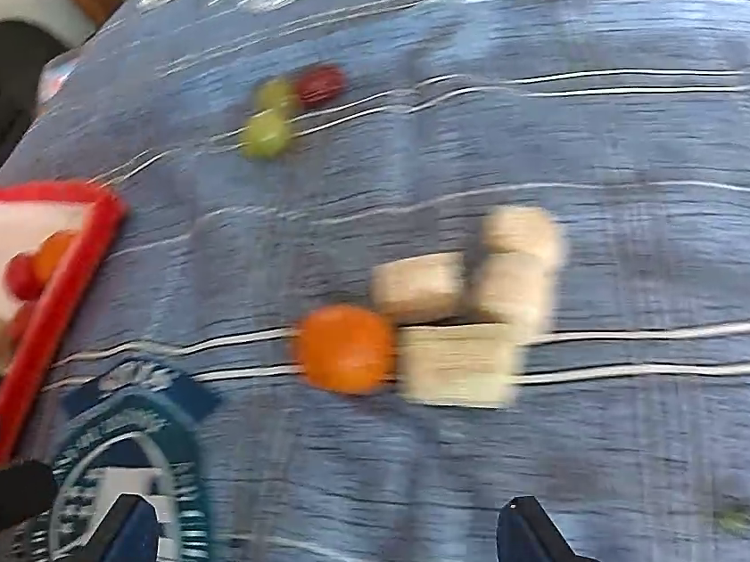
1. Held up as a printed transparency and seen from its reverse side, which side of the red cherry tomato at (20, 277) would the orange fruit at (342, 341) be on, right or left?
Left.
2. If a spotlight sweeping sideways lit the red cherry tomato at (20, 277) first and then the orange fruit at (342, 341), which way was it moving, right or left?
Right.
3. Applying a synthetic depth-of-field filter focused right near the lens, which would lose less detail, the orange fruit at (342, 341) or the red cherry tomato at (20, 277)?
The orange fruit.
